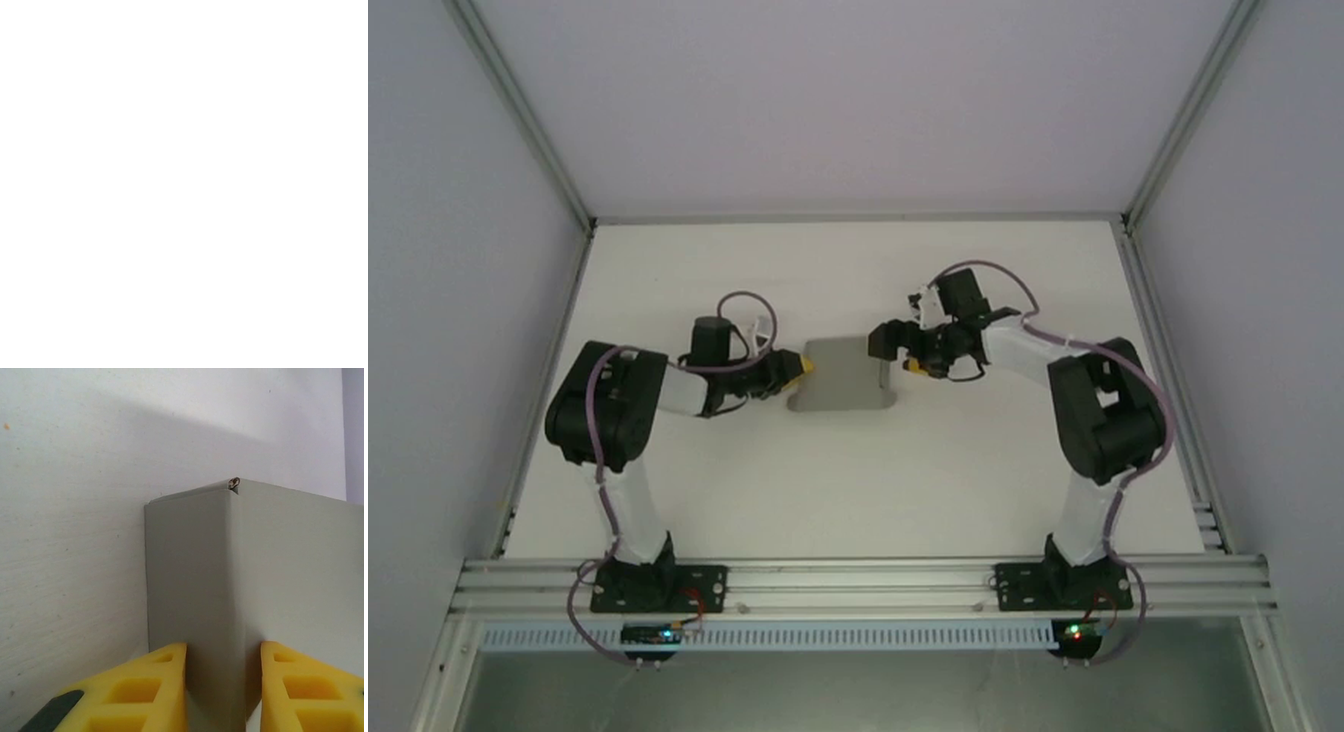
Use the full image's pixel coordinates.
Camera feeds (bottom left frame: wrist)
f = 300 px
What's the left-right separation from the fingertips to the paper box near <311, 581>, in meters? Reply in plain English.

The TCP must translate sideways to align with the paper box near <311, 581>, by 0.035 m right.

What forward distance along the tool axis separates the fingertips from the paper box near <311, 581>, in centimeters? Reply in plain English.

Depth-wise, along the approach, the paper box near <311, 581> lies in front of the fingers by 2.4 cm.

